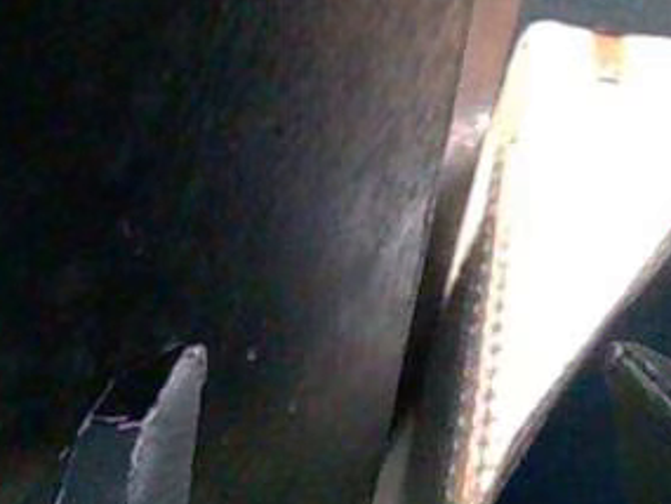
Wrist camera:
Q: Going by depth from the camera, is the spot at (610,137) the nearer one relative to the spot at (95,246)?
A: No
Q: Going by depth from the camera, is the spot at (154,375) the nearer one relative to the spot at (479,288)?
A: Yes
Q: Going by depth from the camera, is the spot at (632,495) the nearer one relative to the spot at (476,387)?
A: Yes
